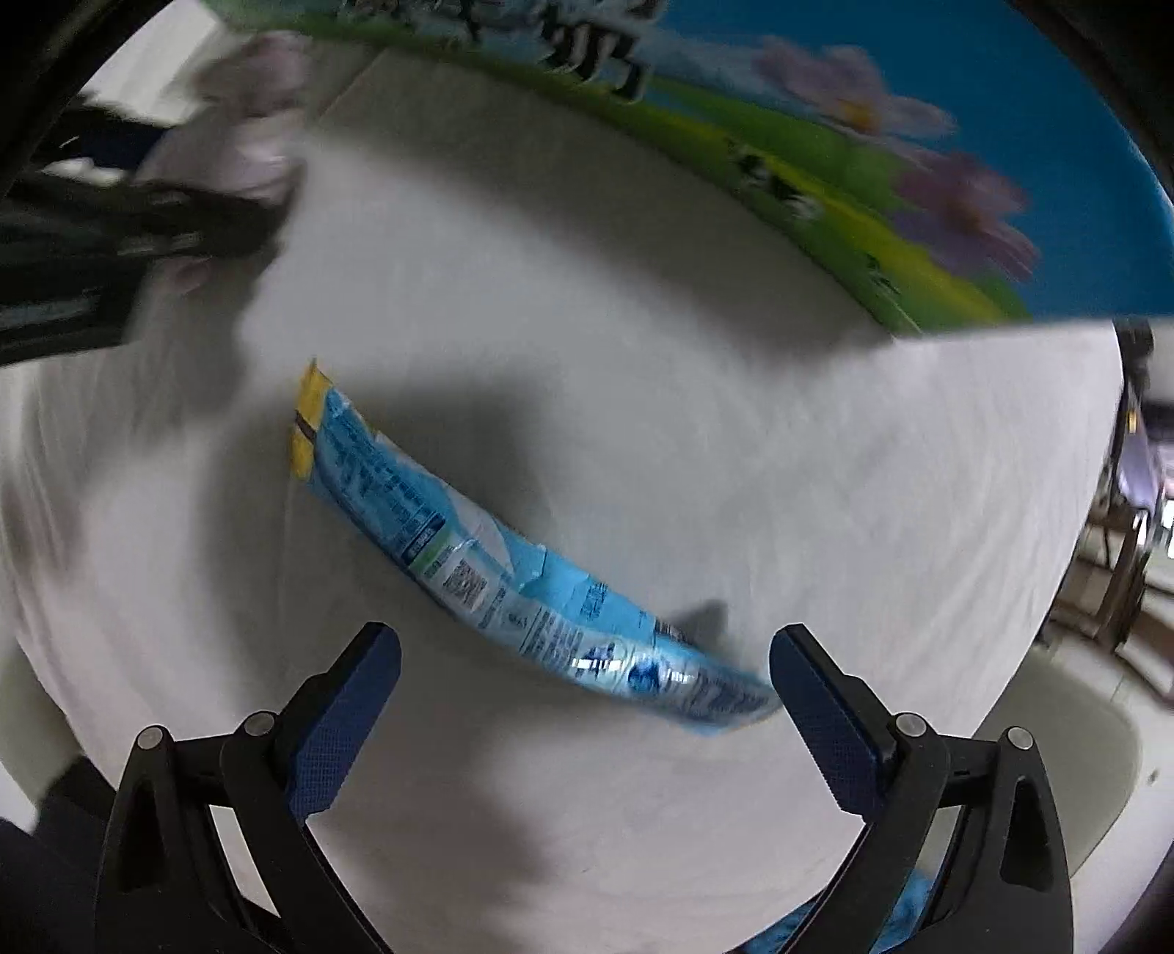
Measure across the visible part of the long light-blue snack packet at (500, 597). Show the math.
Actual size: about 2.5 cm
Opposite edges: (477, 631), (538, 544)
Size in pixels = sqrt((538 - 477)^2 + (631 - 544)^2) = 106 px
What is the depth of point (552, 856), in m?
0.133
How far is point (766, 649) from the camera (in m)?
0.125
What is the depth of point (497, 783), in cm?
12.5
